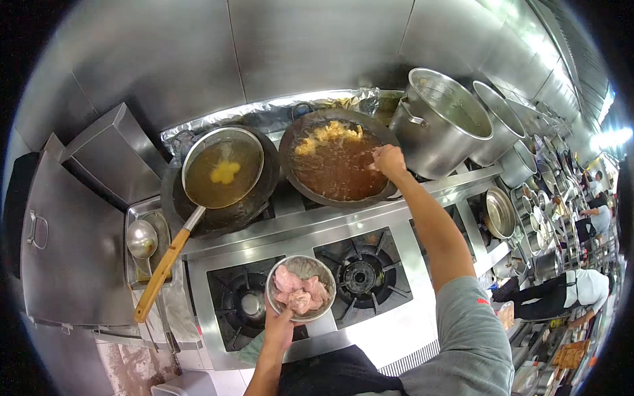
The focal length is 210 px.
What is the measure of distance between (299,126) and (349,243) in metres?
0.461

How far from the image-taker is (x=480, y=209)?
816 millimetres

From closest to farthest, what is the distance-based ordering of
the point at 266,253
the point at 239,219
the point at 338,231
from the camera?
the point at 239,219
the point at 266,253
the point at 338,231

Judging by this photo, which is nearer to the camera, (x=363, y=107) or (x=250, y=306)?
(x=250, y=306)

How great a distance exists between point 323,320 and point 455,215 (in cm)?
73.0

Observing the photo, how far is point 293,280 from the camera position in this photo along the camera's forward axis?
18.79 inches

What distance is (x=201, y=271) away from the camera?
63.4 cm

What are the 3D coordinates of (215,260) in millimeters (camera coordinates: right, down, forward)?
(-366, 223, 656)

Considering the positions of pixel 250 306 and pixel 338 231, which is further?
pixel 338 231

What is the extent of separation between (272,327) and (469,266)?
396 mm

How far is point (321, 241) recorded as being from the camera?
2.734 ft

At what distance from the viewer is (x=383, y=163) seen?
51.8 centimetres

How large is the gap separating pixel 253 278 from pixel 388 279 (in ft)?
1.608

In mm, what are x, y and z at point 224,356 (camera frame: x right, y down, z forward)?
(-330, 554, 511)

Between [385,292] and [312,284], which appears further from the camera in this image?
[385,292]

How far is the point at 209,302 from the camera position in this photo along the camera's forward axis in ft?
1.963

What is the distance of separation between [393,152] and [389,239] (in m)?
0.364

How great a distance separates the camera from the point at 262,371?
1.005ft

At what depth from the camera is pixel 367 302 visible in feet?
2.105

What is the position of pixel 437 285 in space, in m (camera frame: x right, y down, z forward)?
(0.212, 0.152, 0.292)

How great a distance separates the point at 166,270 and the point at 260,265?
348 millimetres

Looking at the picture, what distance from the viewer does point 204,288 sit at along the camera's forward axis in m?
0.613

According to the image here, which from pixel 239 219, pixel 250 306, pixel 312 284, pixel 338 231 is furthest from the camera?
pixel 338 231
